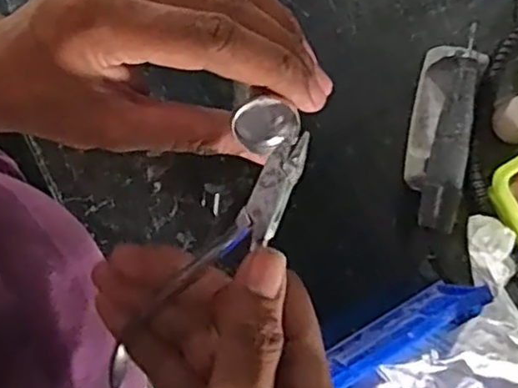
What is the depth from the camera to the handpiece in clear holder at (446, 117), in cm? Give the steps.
Edge pixels: (473, 24), (431, 232)
True span across the line of sight: about 17.8 cm
Span in the image = sqrt((473 - 431)^2 + (232 - 24)^2) = 212 px
Focal length: about 650 px
Distance from the camera = focal length * true span / span in the image = 650 * 17.8 / 212 = 54.6 cm
